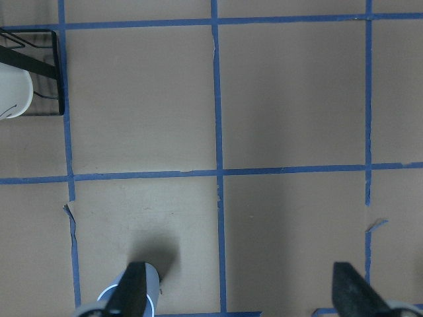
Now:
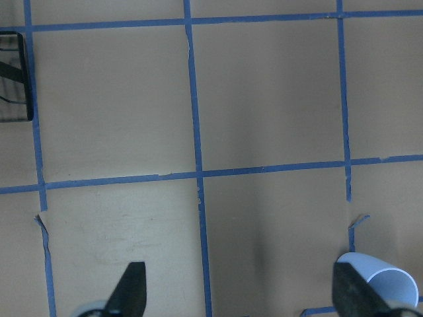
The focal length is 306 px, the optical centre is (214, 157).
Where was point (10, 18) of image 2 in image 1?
[45, 16]
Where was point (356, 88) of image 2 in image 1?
[381, 92]
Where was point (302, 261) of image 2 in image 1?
[317, 262]
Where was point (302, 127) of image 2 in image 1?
[324, 130]
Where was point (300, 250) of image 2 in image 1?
[316, 251]
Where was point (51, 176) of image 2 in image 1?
[80, 169]
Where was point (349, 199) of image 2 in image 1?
[367, 203]
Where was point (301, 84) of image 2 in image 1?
[324, 87]
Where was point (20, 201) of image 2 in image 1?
[51, 190]
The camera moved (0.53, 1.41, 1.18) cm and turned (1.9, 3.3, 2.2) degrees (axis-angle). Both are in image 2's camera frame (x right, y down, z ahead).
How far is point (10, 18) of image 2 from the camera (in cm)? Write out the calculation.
In image 1: (45, 16)
Lens distortion: small
Corrected for the turn = (45, 16) rotated by (-1.9, -3.3, -2.2) degrees = (19, 31)
Disparity in y = 31 - 18 = 13 px
Pixels from centre = 31 - 157 = -126 px
Depth = (focal length × move down - pixels from centre × move ahead) / disparity = (306 × 1.41 - (-126) × 1.18) / 13 = (431.46 - (-148.68)) / 13 = 580.14 / 13 = 44.6 cm
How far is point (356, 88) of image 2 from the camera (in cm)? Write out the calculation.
In image 1: (381, 92)
Lens distortion: small
Corrected for the turn = (381, 92) rotated by (-1.9, -3.3, -2.2) degrees = (355, 98)
Disparity in y = 98 - 88 = 10 px
Pixels from centre = 98 - 157 = -59 px
Depth = (focal length × move down - pixels from centre × move ahead) / disparity = (306 × 1.41 - (-59) × 1.18) / 10 = (431.46 - (-69.62)) / 10 = 501.08 / 10 = 50.1 cm
